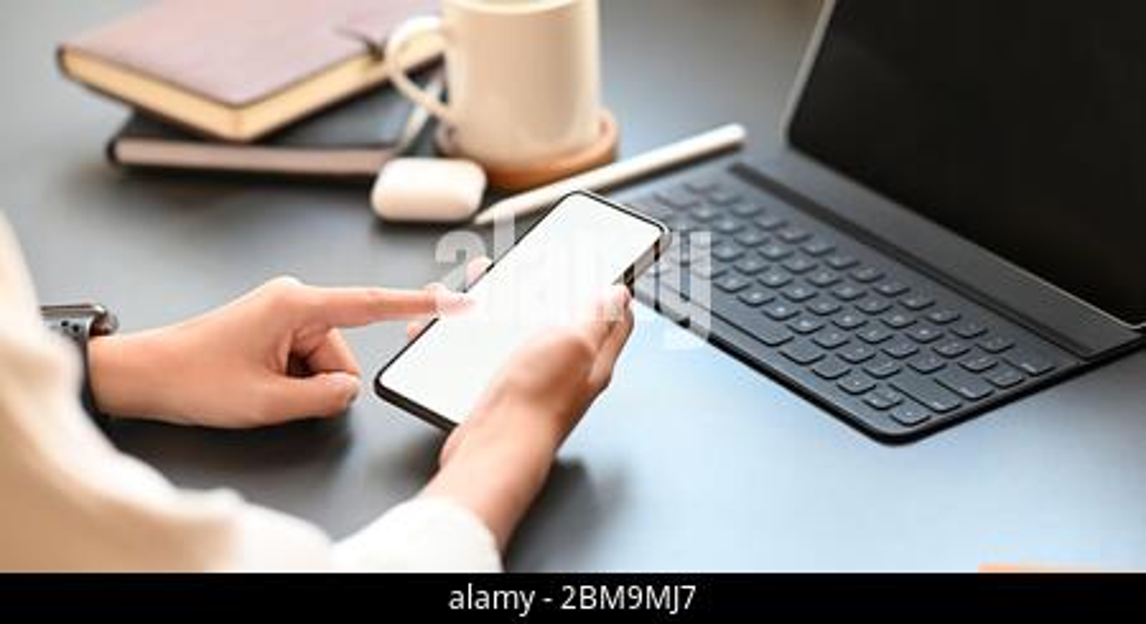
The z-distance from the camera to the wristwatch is 4 ft.
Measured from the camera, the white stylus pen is 5 ft away.
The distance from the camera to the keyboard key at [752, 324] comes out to 4 ft.
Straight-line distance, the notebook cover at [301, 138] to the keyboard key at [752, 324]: 1 ft.
